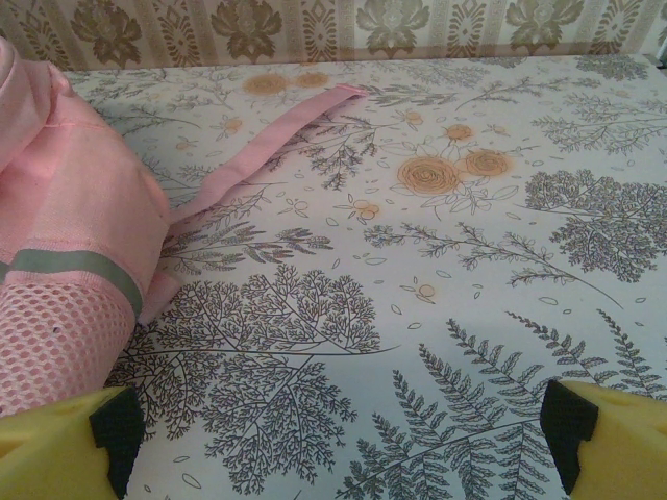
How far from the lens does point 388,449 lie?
6.18 inches

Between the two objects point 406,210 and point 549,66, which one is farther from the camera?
point 549,66

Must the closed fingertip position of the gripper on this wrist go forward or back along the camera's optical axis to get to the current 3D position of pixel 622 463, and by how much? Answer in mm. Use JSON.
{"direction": "back", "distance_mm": 24}

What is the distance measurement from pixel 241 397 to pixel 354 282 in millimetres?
78

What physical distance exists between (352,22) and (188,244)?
28.6 cm

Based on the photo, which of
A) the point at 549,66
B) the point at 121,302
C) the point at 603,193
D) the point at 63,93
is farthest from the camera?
the point at 549,66

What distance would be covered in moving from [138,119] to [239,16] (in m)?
0.150

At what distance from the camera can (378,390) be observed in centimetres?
17.3

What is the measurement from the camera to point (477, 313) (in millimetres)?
195

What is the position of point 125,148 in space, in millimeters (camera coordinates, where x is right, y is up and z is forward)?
(-103, 49, 197)

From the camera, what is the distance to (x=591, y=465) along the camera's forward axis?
78mm

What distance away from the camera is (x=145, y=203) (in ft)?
0.610

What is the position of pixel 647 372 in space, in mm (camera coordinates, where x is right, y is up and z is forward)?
(133, -53, 172)

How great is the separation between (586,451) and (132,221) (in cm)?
17.4

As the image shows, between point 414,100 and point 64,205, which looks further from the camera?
point 414,100

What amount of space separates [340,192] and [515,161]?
120mm

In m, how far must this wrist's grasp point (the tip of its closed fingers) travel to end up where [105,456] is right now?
0.050

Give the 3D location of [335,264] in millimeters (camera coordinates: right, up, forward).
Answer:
(-1, -8, 220)

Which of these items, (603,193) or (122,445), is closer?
(122,445)

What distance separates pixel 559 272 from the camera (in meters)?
0.209

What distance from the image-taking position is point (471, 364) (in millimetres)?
178

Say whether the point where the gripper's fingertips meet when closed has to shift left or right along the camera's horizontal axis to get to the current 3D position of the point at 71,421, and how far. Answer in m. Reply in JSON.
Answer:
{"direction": "left", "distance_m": 0.050}

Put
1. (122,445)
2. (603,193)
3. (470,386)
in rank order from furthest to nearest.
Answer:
(603,193) → (470,386) → (122,445)

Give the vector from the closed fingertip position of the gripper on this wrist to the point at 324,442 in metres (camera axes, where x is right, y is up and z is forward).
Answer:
(-0.006, -0.040, 0.066)

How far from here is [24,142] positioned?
0.175 metres

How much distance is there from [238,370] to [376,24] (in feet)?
1.163

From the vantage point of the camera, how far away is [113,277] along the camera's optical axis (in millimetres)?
151
